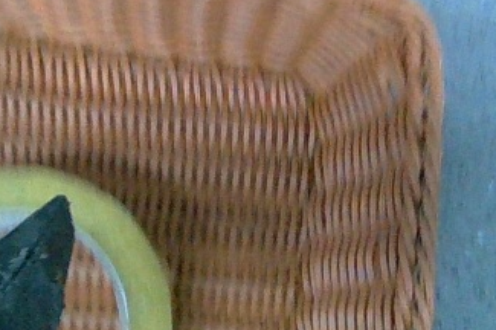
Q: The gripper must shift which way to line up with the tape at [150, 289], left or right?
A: left
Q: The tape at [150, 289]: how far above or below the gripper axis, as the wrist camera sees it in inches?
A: down by 4.0
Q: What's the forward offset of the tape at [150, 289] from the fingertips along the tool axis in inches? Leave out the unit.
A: 2.7
